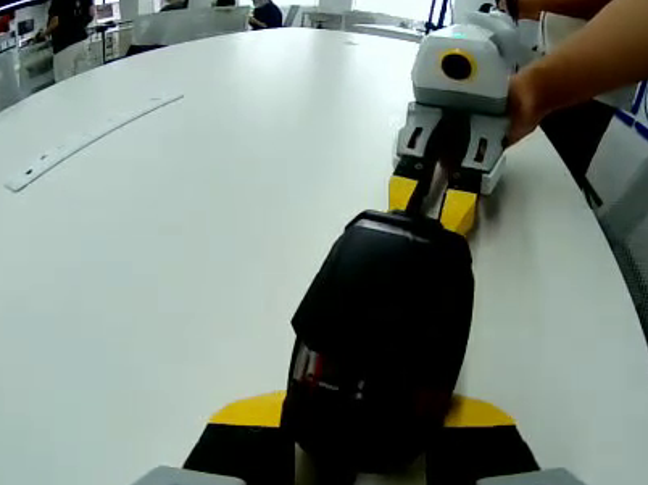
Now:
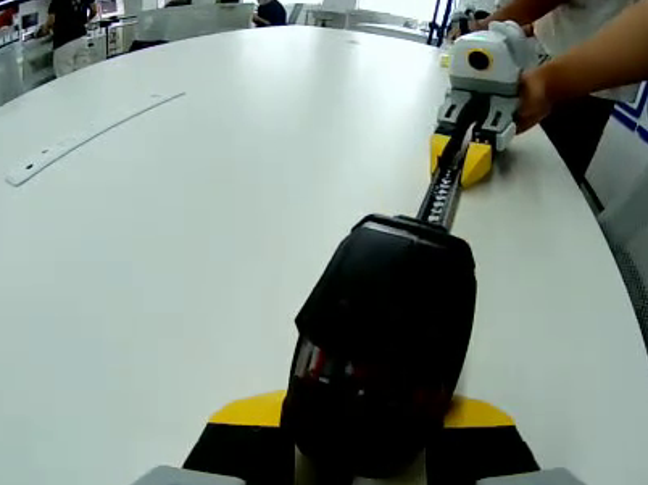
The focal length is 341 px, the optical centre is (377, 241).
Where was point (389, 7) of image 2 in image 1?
[384, 7]
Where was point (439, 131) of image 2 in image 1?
moved
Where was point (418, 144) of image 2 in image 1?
hidden
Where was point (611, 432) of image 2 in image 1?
[613, 428]
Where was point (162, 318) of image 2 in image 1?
[160, 320]
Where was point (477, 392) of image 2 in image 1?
[477, 391]
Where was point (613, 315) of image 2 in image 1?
[613, 310]
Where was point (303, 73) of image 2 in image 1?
[300, 74]
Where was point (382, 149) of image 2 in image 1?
[380, 148]
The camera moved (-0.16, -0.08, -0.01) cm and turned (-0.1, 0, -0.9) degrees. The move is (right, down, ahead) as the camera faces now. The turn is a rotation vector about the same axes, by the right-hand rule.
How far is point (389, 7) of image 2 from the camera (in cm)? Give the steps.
Same point in image 1: (384, 7)
Lens distortion: too large to triangulate
Depth: about 457.2 cm
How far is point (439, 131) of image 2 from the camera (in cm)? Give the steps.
Same point in image 1: it moved, so can't triangulate
Depth: about 32.4 cm
